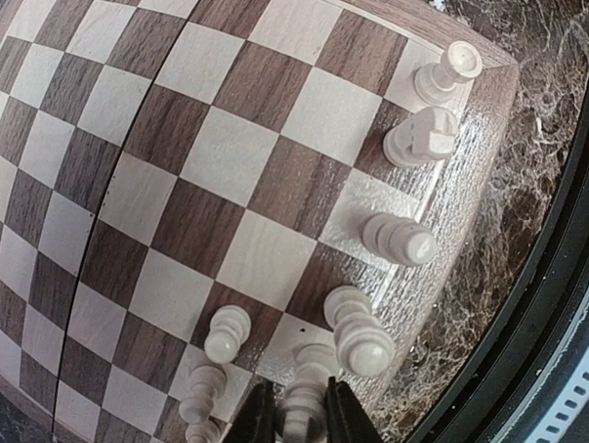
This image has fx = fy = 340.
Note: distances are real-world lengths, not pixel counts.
1. How far from pixel <5, 266> is pixel <379, 376>? Roughly is fine.
~19 cm
2. what's the real distance pixel <188, 63> to pixel <560, 197>
Roughly is fine.
~20 cm
3. Looking at this photo, what's the depth of pixel <5, 266>? Roughly is fine.
~13 cm
4. How far from the camera would you say pixel <225, 312> is? Roughly is fine.
~12 cm
5. Depth-wise, which is further back, pixel <560, 197> or pixel <287, 212>?
Pixel <560, 197>
6. need distance pixel <2, 225> to pixel <225, 312>
Roughly is fine.
~13 cm
7. How far is pixel <2, 225> from where the picture was taken? Roughly is fine.
~13 cm
